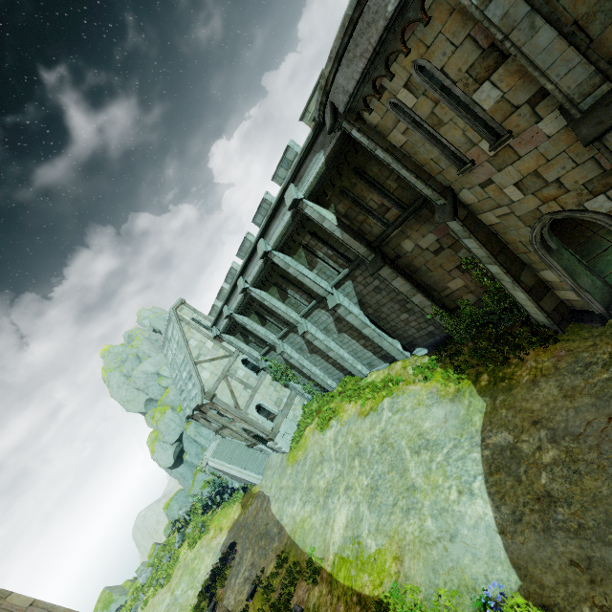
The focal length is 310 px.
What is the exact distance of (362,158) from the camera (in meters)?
10.9

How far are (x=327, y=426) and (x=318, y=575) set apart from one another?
770cm

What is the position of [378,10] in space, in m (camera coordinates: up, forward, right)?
(5.66, 5.87, 1.38)

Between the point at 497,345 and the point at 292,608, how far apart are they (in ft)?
44.8

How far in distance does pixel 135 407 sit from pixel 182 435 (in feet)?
23.4

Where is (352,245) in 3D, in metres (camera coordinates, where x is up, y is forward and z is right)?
(2.62, 13.20, 2.00)

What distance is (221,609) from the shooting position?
6.85 metres

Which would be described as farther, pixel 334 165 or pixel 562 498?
pixel 334 165

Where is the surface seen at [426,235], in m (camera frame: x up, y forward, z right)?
(2.73, 11.90, 4.70)

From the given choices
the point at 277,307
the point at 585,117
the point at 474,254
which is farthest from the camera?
the point at 277,307

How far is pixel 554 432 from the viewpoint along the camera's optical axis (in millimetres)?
8266

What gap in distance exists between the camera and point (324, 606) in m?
11.3

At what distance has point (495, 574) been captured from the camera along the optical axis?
745 cm

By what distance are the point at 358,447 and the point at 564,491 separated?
8.88 metres

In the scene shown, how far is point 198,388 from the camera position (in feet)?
72.0

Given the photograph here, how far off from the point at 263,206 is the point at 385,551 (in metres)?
17.3

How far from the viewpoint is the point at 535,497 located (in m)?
7.68

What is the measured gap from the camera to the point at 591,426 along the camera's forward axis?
7617 mm

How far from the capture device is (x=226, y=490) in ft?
102

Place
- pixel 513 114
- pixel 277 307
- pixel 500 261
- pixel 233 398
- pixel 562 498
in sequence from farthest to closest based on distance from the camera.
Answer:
pixel 233 398
pixel 277 307
pixel 500 261
pixel 562 498
pixel 513 114

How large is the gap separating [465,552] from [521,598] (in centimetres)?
176

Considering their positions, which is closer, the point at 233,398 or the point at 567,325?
the point at 567,325

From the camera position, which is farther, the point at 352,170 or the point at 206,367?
the point at 206,367
